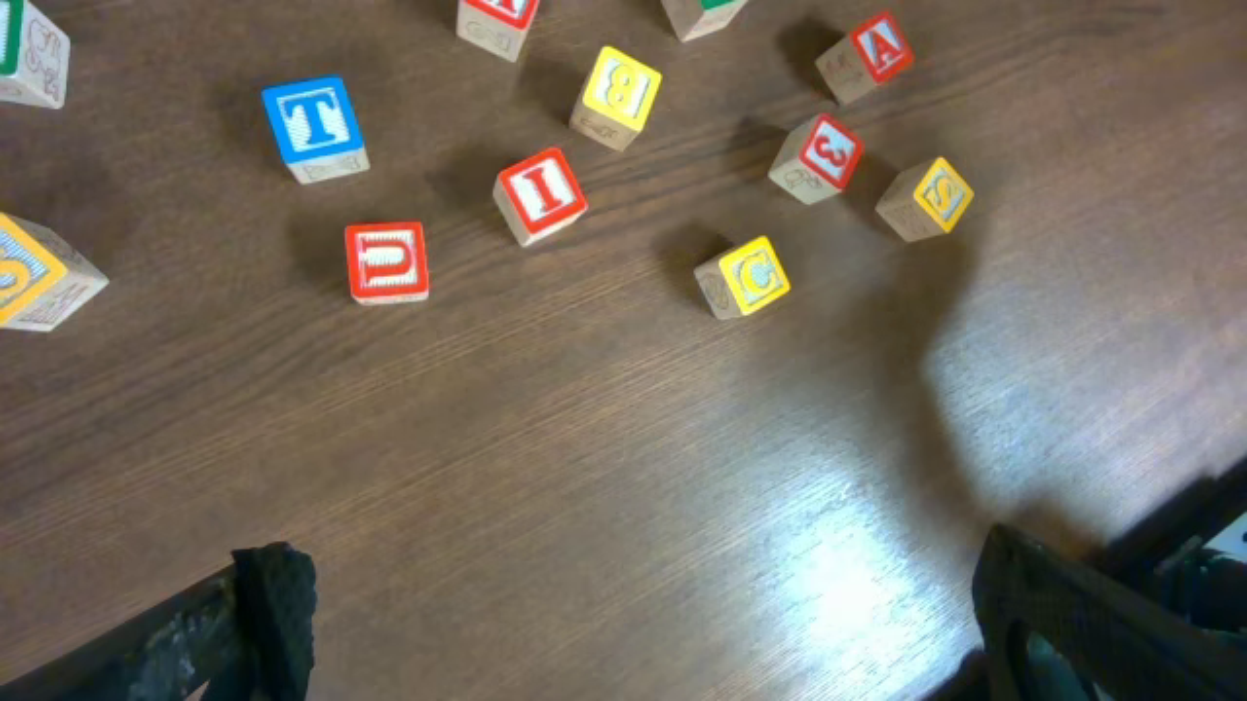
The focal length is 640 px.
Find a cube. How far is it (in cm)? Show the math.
Position in the image: (821, 152)
Opposite edges: (793, 196), (841, 125)
Size in the image = sqrt((841 - 793)**2 + (196 - 125)**2) = 86 px
Physical size ~ 4.2 cm
Distance = focal length * physical size / size in the image = 640 * 4.2 / 86 = 31.3 cm
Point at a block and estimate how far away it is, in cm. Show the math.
Position in the image: (308, 108)
Opposite edges: (278, 141), (354, 117)
Size in the image = sqrt((354 - 278)**2 + (141 - 117)**2) = 80 px
Physical size ~ 3.0 cm
Distance = focal length * physical size / size in the image = 640 * 3.0 / 80 = 24.0 cm
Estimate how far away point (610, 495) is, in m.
0.315
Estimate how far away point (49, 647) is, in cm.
24.7
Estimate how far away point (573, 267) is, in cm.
31.1
